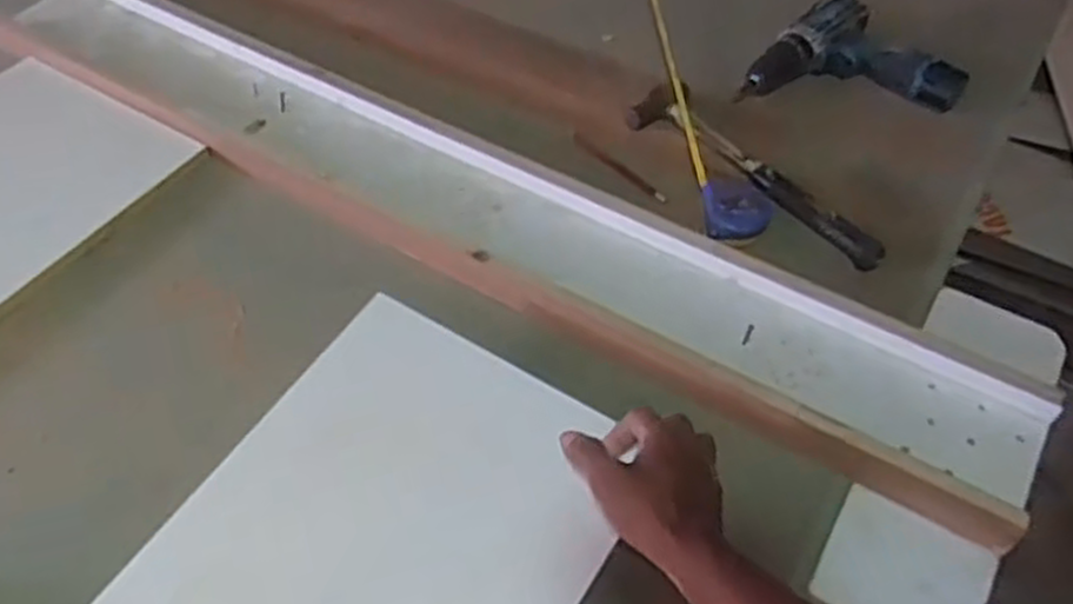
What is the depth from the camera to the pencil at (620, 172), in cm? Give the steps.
Opposite edges: (574, 135), (666, 202)
True span parallel to the image plane: about 12.2 cm
Span in the image = sqrt((666 - 574)^2 + (202 - 135)^2) = 114 px
Focal length: about 900 px
Depth = focal length * true span / span in the image = 900 * 12.2 / 114 = 96.3 cm
